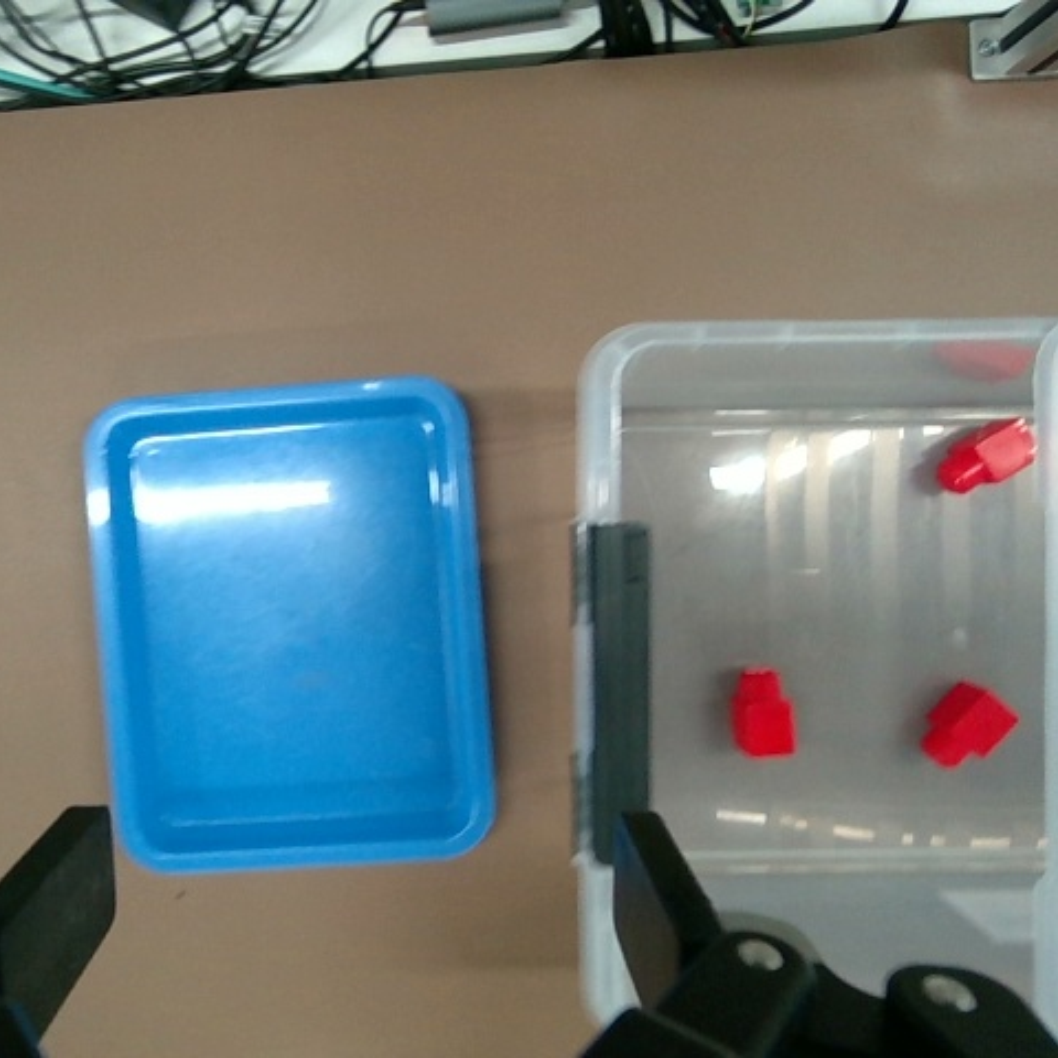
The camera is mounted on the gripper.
How far should the jaws open to grab the red block at 759,713?
[1] 0.013m [2] 0.022m [3] 0.040m
=> 3
Of the red block at 759,713 and the clip at 613,662, which one is farther from the camera?
[1] the red block [2] the clip
=> 1
Tell me how long the red block at 759,713 is, end to end.
[1] 0.273m [2] 0.060m [3] 0.128m [4] 0.028m
=> 2
